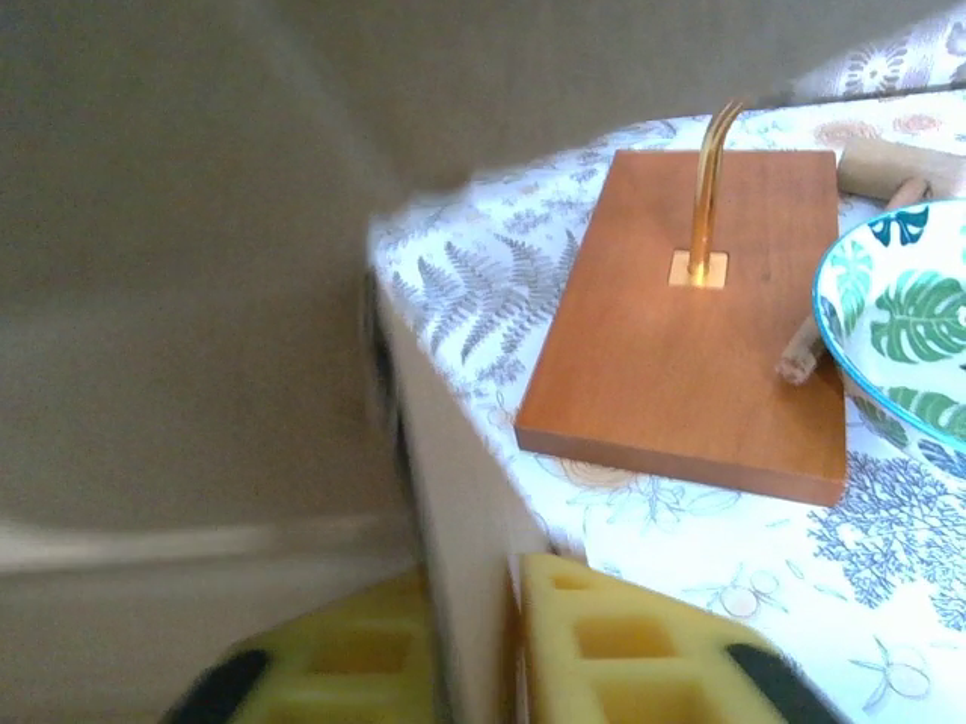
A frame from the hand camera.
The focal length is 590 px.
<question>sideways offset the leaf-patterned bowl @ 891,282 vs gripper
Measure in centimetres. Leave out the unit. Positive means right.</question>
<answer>16.0</answer>
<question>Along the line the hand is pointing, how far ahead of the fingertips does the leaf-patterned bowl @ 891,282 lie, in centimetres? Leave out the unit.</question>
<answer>15.2</answer>
